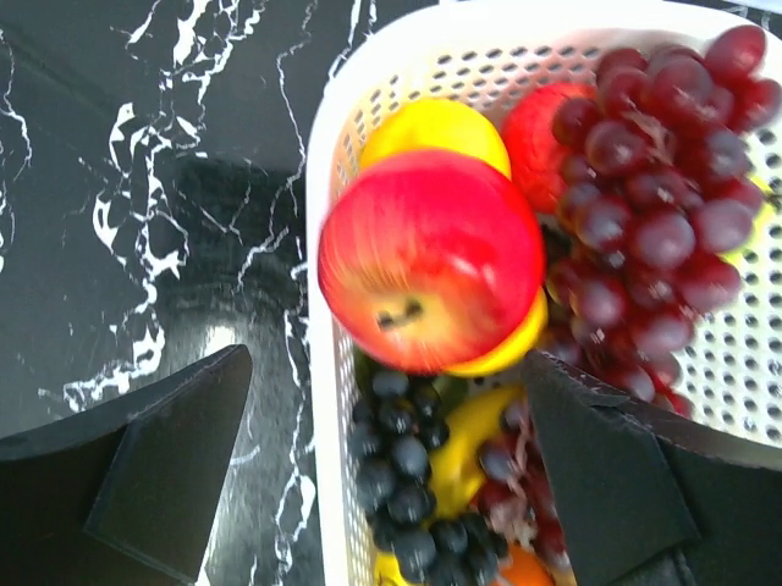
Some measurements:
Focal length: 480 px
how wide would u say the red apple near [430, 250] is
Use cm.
7.4 centimeters
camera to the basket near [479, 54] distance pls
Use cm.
21.0 centimeters
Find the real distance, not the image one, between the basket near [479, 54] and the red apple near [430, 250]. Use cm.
11.9 centimeters
